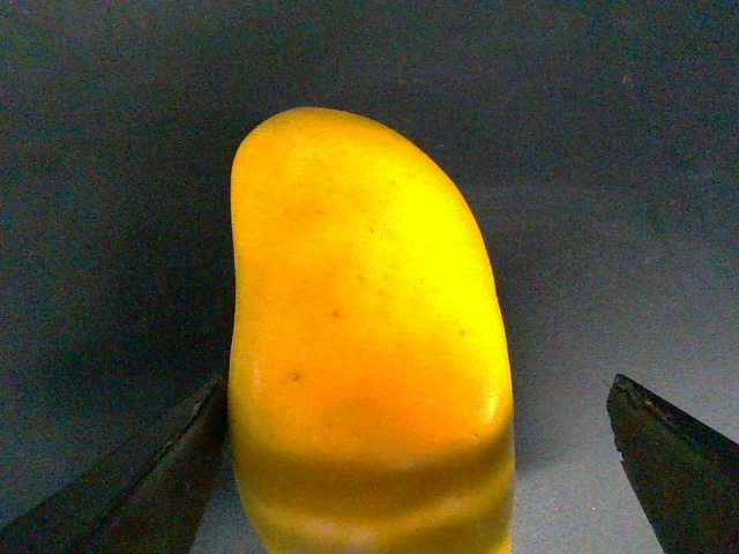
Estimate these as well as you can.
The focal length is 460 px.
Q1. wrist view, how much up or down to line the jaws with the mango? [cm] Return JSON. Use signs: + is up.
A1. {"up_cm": 2.2}

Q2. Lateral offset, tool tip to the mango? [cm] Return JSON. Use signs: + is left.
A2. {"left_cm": 0.8}

